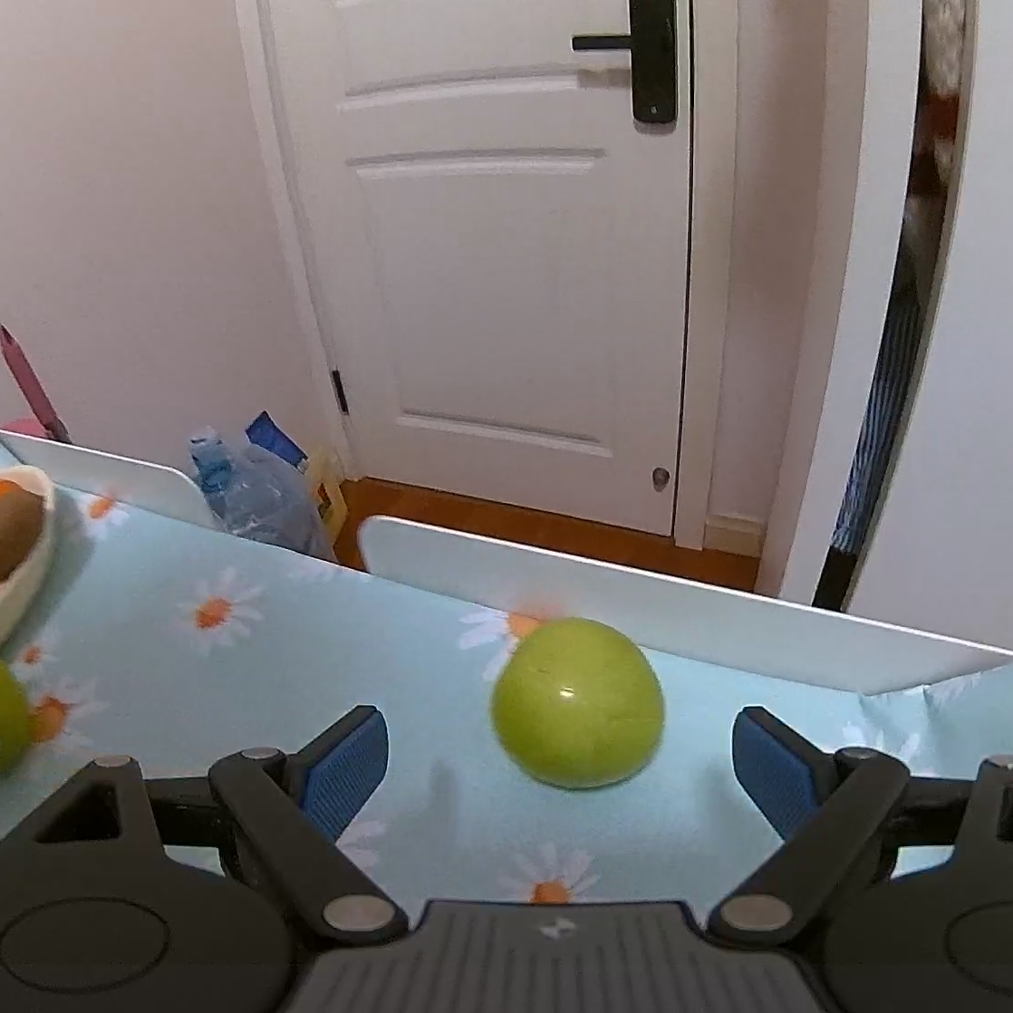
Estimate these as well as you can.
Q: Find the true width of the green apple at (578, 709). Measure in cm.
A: 5
